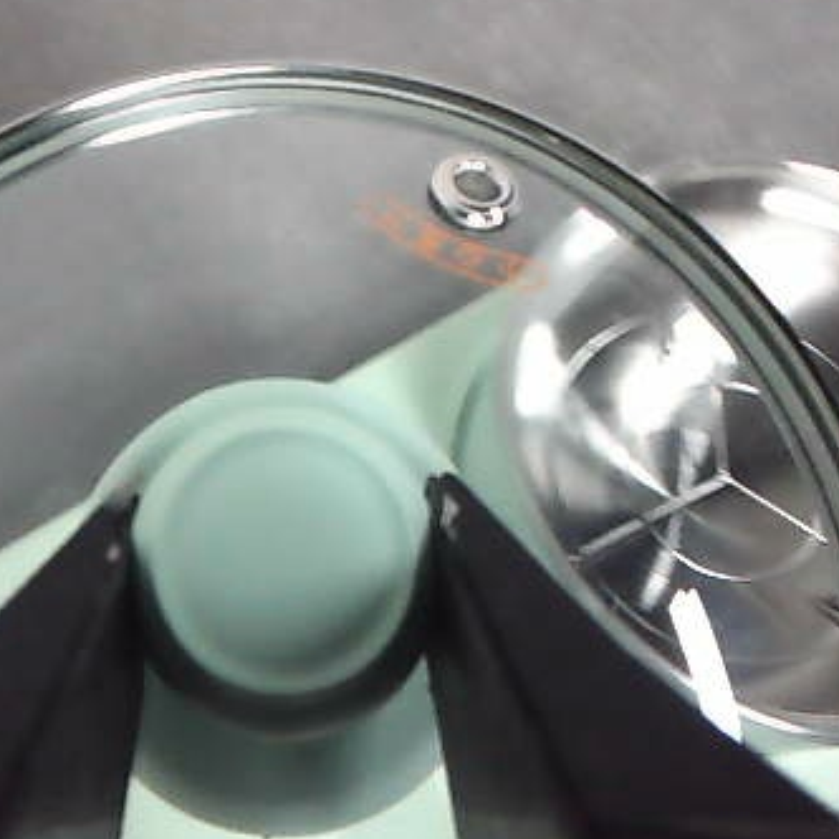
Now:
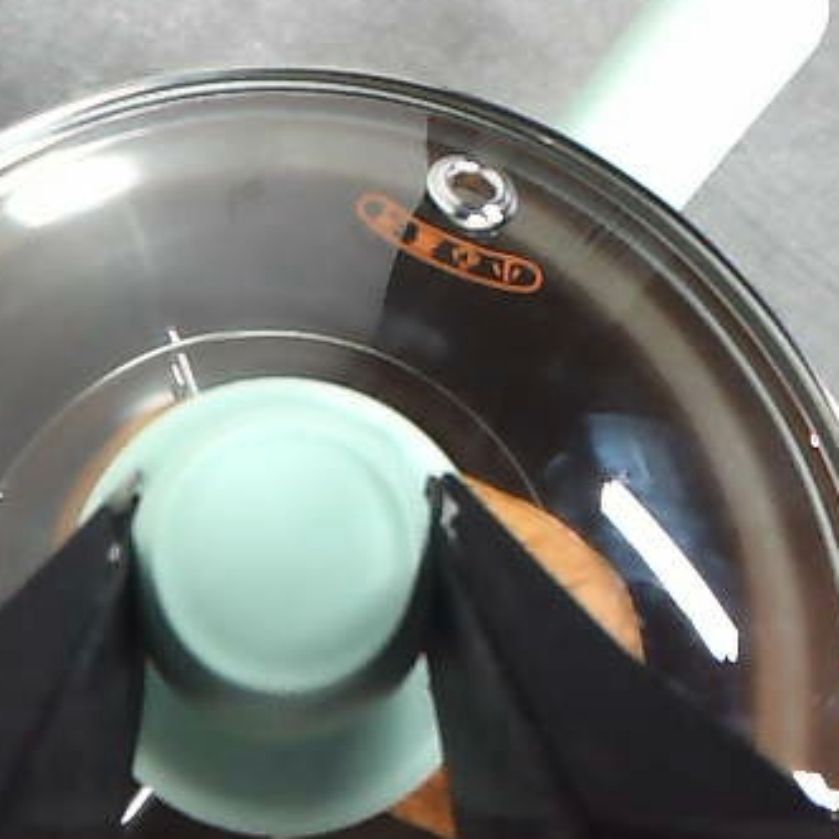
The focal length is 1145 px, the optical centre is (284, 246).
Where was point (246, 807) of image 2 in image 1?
moved
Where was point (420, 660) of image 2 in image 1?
moved
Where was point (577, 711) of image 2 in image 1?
on the gripper
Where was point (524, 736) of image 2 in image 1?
on the gripper
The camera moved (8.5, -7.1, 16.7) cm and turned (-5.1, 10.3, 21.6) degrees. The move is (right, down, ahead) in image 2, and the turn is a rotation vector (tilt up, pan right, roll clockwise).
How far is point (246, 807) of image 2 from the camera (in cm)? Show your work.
Same point in image 1: it moved, so can't triangulate
Depth by eye ~ 12.0 cm
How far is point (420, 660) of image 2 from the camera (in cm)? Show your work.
Same point in image 1: it moved, so can't triangulate
Depth by eye ~ 11.7 cm
